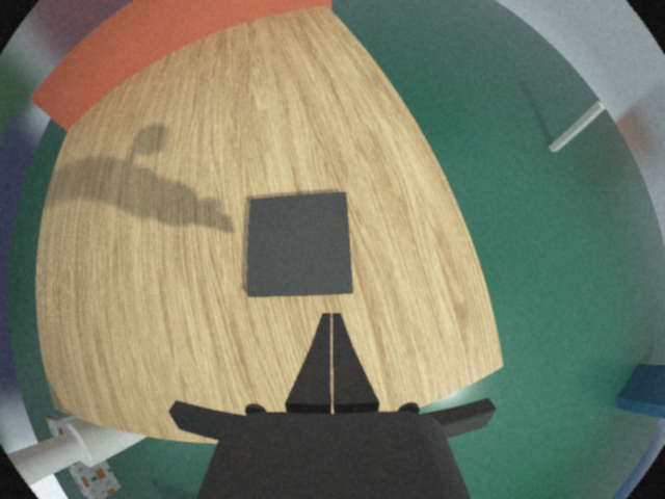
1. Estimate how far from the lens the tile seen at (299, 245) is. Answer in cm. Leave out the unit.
20.3
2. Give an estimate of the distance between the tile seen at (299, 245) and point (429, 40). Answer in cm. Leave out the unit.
225.0
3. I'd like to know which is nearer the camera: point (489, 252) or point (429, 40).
point (489, 252)
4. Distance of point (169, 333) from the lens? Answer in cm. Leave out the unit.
19.5
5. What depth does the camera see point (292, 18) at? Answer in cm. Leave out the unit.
31.8
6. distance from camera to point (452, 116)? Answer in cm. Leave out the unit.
112.2
